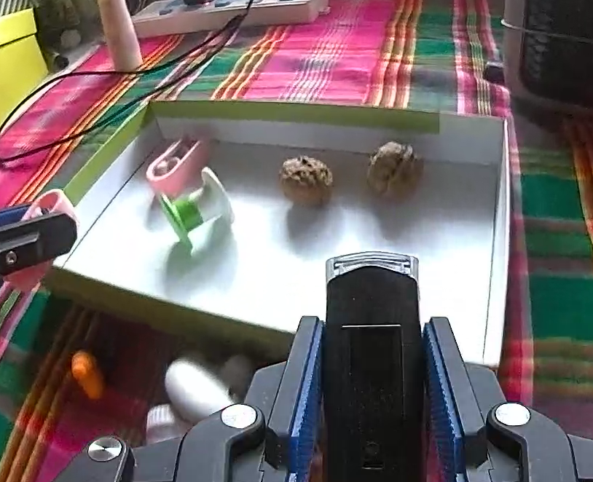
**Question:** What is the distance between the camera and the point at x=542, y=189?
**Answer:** 8.9 in

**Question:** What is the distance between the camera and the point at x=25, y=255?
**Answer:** 6.2 in

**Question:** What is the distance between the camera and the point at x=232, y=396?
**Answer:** 6.2 in

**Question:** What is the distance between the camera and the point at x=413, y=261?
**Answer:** 4.7 in

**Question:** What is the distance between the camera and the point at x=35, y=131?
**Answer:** 15.4 in

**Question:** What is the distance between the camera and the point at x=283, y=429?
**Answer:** 3.1 in

